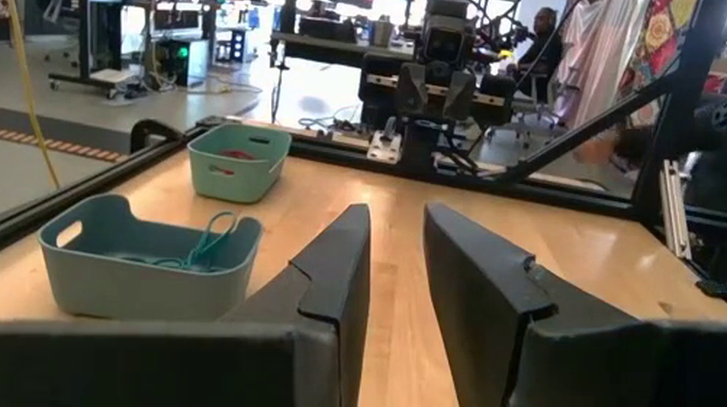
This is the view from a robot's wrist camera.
how much further forward from the jaw tips to the teal basket at (112, 283)
Report lengths in m. I'd say 0.176 m.
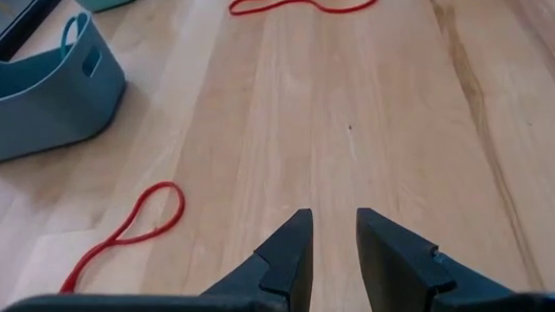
how much further forward from the jaw tips to the blue basket at (42, 99)
Report lengths in m. I'd say 0.136 m.
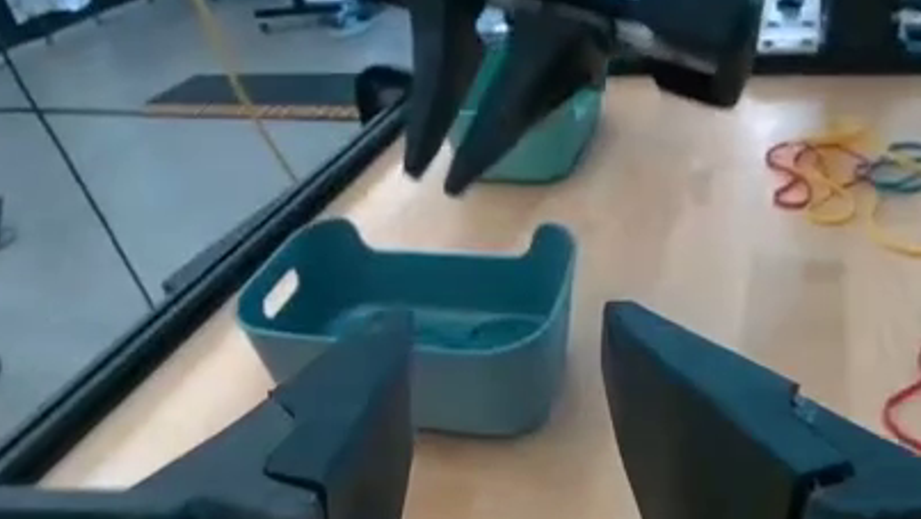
how much further forward from the jaw tips to the teal basket at (483, 300)
Report lengths in m. I'd say 0.262 m.
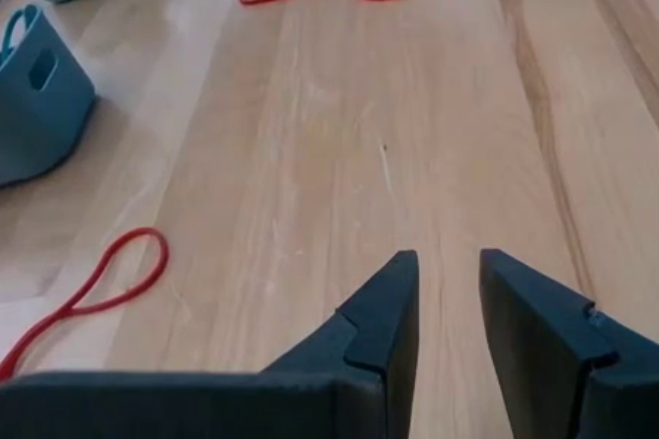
how much further forward from the jaw tips to the blue basket at (11, 102)
Report lengths in m. I'd say 0.151 m.
